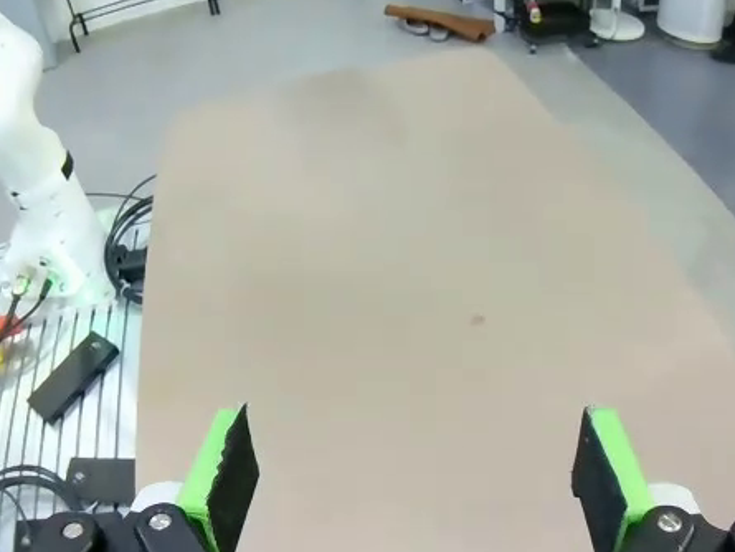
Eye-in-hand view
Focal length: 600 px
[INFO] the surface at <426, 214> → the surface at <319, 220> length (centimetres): 13.2
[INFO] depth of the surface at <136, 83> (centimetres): 307.1
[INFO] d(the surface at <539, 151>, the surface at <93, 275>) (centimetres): 70.7
